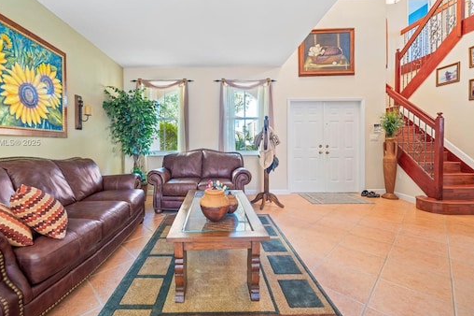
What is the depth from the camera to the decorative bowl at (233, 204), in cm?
204.2
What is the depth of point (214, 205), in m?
1.848
